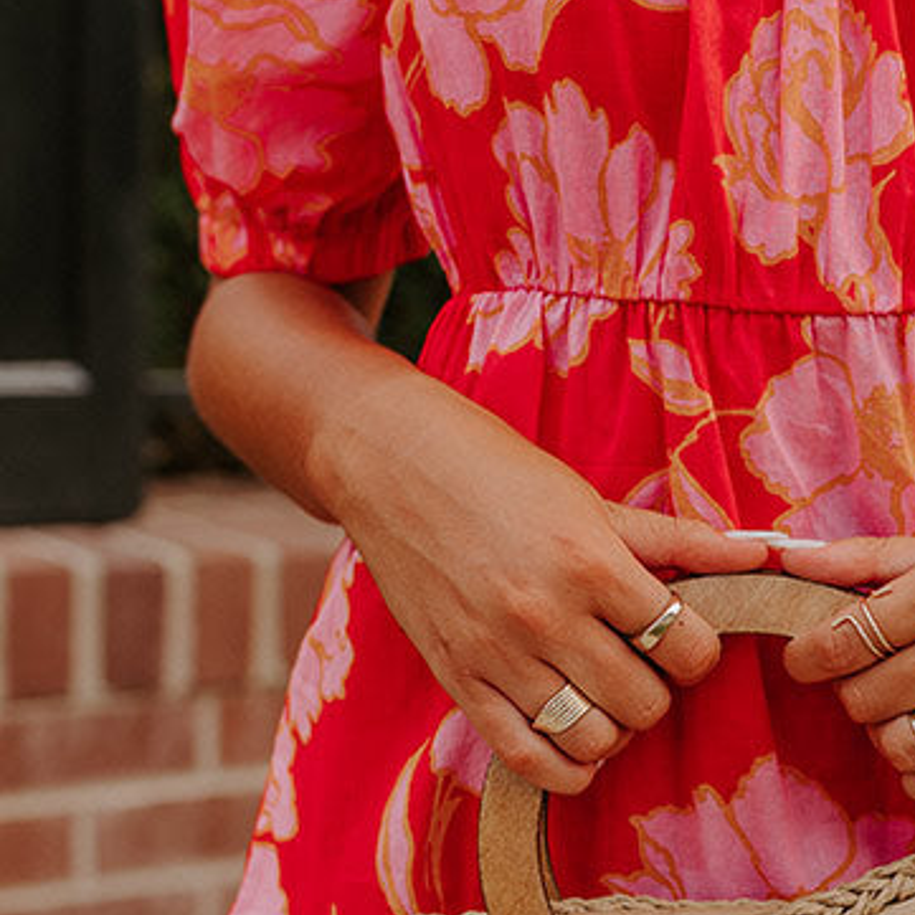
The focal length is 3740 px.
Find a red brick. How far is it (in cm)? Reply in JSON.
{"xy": [176, 832], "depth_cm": 266.2}
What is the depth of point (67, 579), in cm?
251.9
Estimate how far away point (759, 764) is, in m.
1.423
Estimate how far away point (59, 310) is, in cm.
271.3
